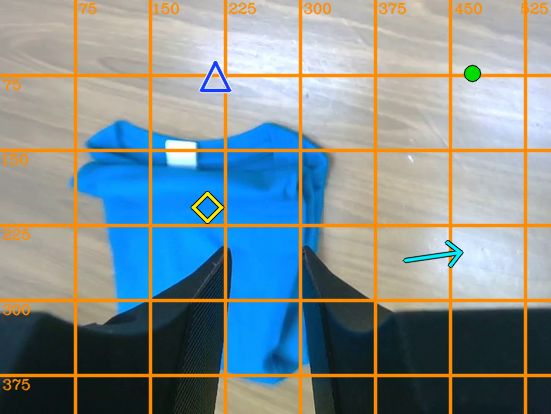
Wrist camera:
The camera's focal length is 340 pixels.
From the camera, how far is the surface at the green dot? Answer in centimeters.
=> 20.2cm
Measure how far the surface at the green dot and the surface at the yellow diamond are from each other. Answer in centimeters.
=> 20.8cm
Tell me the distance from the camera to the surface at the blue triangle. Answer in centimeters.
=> 25.8cm
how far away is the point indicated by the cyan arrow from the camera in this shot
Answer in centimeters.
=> 23.4cm
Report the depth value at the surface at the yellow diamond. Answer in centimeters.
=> 27.9cm
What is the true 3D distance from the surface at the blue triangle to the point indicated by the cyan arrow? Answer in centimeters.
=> 22.0cm
